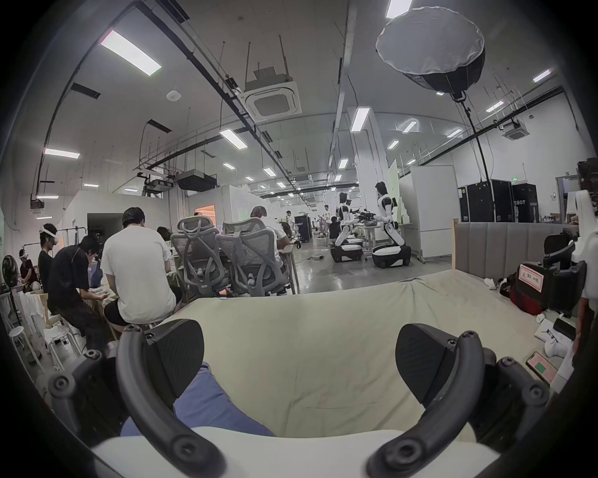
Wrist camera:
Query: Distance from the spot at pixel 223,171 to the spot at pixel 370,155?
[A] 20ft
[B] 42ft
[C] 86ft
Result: A
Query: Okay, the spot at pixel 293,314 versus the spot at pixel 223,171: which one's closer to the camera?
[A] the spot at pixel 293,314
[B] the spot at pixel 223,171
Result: A
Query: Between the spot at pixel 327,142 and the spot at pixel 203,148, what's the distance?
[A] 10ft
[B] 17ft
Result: B
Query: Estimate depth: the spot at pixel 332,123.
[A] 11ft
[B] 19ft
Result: B
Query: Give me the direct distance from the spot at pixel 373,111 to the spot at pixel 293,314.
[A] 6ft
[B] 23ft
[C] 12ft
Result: B
